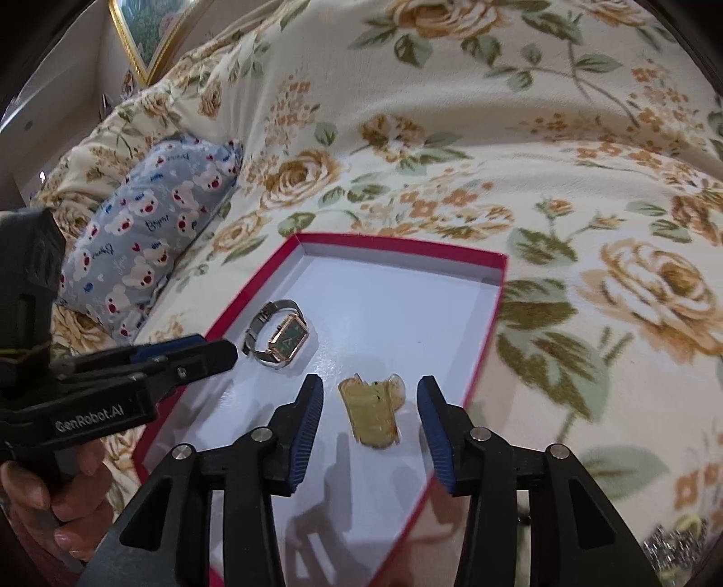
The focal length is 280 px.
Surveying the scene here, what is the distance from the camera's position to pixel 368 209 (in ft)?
1.108

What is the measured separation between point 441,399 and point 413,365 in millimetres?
74

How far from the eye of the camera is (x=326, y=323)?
223mm

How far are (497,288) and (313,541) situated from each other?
20.9cm

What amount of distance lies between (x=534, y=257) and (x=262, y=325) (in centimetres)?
24.3

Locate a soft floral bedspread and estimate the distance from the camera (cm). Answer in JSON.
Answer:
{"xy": [520, 136], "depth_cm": 28.5}

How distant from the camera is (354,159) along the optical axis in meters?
0.405

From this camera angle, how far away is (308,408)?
0.094 metres

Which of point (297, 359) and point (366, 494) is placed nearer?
point (366, 494)

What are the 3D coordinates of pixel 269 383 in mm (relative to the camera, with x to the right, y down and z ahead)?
(-76, 58, 201)

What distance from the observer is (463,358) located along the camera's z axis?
0.168 metres

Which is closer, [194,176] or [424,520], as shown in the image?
[424,520]

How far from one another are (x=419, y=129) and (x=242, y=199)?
1.309 feet

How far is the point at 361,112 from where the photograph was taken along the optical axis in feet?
1.180

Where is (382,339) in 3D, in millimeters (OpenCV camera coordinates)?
(11, 22, 197)

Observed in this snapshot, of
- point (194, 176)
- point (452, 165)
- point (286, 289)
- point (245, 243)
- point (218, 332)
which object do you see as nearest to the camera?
point (218, 332)

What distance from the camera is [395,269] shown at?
237 millimetres

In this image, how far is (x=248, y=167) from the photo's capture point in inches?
20.73
